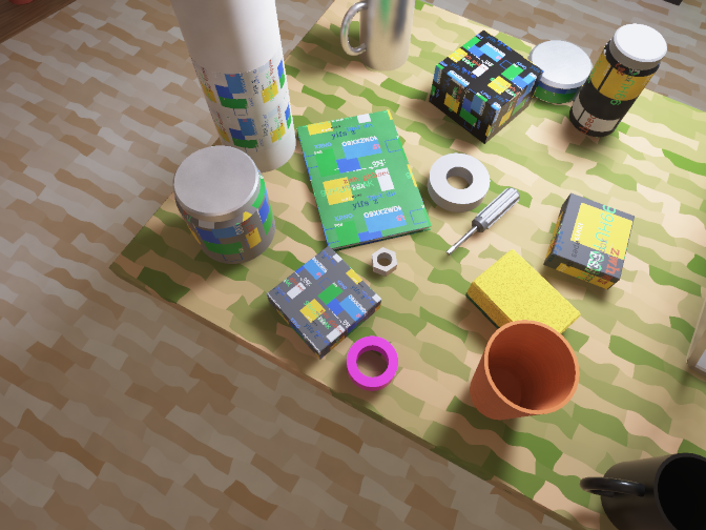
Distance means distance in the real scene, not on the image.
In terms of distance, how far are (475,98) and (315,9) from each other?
123.7 centimetres

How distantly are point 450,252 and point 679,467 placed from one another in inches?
11.26

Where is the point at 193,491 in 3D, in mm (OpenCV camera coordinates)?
(-319, 455, 1034)

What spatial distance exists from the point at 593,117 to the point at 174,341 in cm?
95.9

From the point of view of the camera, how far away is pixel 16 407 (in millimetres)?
1105

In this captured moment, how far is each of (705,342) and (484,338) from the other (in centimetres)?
20.2

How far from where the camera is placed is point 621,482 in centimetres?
39.4

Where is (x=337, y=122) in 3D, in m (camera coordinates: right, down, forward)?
(-0.019, -0.178, 0.635)

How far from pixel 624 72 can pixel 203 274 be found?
50.9 centimetres

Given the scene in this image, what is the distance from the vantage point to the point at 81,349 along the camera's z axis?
3.800ft

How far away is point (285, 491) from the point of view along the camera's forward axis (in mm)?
1033

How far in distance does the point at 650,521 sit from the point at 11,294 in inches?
52.13

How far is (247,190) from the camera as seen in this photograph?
1.576 ft

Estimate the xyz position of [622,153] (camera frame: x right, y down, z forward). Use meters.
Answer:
(0.341, -0.142, 0.630)

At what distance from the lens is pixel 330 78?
0.679 metres

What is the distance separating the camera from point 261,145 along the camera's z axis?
0.569 meters

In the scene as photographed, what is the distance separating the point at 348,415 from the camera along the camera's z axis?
109.6 centimetres

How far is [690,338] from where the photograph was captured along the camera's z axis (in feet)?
1.729
